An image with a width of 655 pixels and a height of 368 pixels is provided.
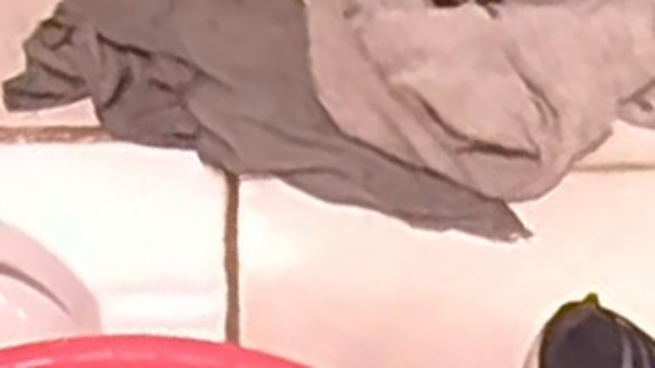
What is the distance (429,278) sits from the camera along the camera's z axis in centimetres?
95.6

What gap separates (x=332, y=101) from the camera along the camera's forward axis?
1006mm

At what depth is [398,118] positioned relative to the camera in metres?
0.988

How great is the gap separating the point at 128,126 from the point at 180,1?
0.307 feet

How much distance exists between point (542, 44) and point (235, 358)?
0.353m

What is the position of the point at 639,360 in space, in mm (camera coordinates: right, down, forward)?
(173, 99, 843)

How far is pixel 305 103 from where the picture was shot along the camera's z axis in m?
1.009

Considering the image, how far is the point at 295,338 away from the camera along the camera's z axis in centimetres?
94.5

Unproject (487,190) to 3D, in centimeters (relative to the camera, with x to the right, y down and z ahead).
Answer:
(10.3, 0.4, 97.8)

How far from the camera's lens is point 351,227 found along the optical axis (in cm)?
97.1

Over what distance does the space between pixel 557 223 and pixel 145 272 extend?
0.268 metres

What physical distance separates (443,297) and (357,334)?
0.196ft

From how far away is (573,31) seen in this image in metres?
0.978

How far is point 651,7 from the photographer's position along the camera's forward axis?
1063 millimetres

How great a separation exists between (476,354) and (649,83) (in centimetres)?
23.3

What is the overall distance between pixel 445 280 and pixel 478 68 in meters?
0.139

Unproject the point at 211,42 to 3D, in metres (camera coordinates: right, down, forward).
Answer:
(-0.079, -0.097, 1.017)

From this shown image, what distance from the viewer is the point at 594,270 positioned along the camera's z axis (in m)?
0.958
